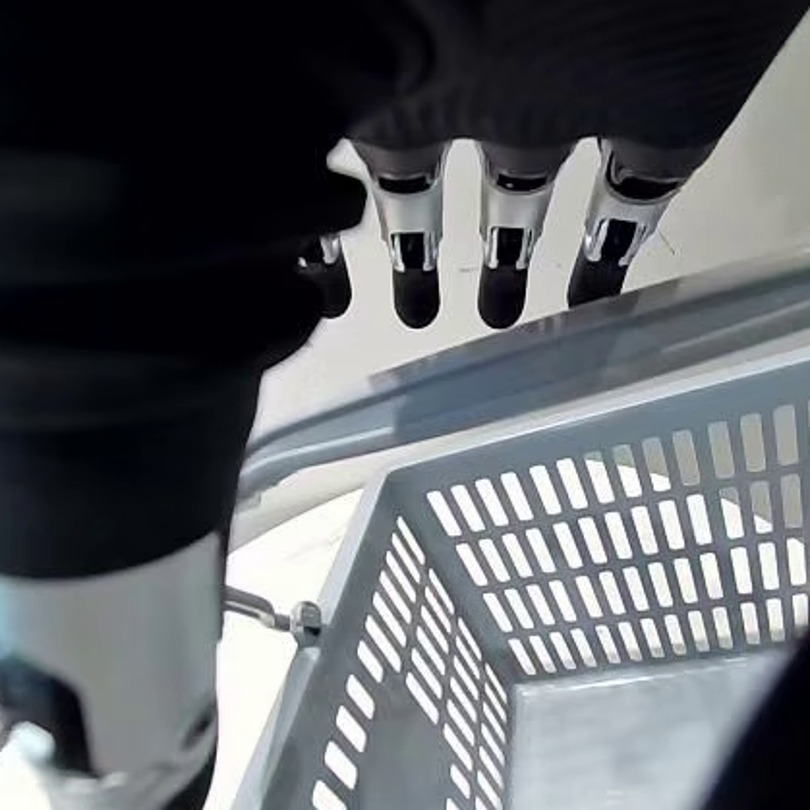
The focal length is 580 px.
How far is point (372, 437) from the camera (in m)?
0.127
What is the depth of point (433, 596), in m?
0.327
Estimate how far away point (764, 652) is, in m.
0.328
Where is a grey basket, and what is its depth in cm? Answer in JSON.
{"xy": [565, 604], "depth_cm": 34.7}
